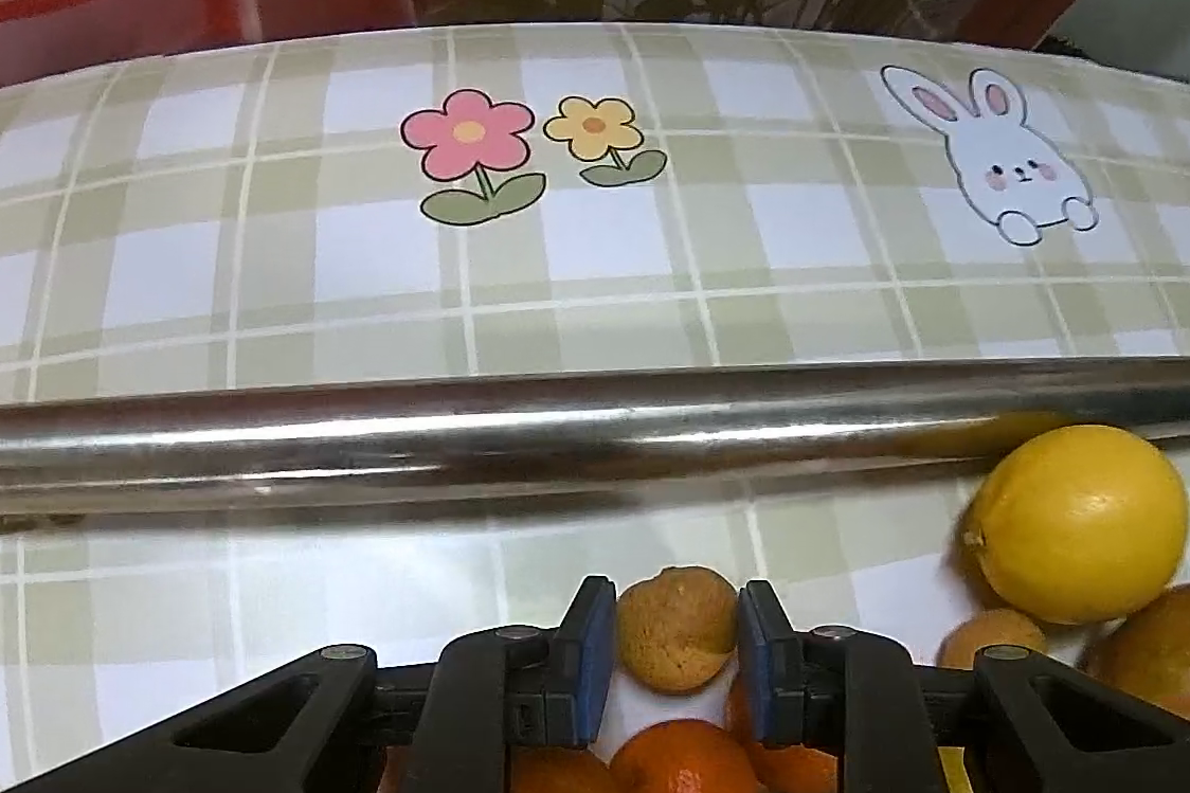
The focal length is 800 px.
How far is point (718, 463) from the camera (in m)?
0.185
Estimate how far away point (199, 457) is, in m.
0.153
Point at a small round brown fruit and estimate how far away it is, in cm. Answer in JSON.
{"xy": [677, 624], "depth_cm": 15.4}
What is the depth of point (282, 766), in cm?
6.6
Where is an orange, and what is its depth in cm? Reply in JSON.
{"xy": [683, 768], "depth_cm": 14.6}
